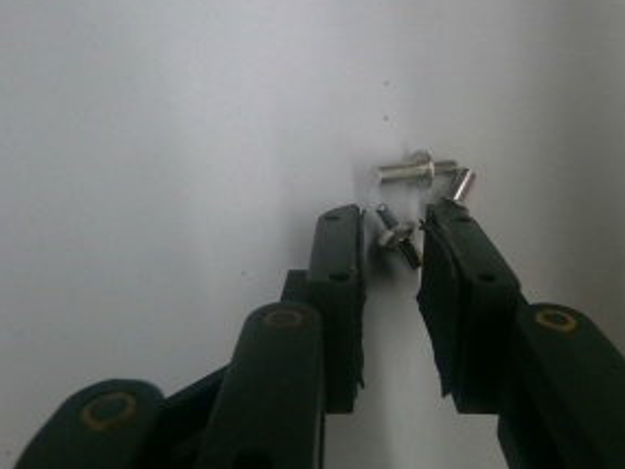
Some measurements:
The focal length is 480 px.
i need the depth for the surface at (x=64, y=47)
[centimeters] 10.7 centimeters
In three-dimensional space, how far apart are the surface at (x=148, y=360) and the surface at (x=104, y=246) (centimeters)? 2.8 centimeters
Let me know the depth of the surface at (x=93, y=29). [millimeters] 106 millimeters
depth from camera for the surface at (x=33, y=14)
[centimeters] 10.6 centimeters
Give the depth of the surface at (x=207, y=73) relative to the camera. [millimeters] 107 millimeters
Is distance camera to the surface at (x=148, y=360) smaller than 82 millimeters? Nope
